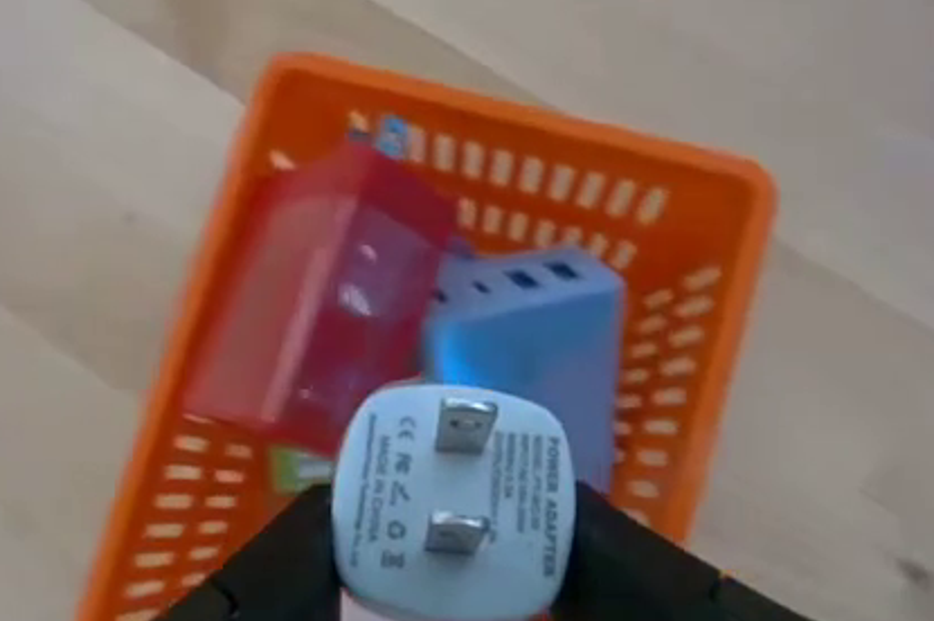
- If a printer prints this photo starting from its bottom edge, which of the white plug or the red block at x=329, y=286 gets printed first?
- the white plug
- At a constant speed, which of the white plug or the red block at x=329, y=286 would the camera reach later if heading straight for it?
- the red block
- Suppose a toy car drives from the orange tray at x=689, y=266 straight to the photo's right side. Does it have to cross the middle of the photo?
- no
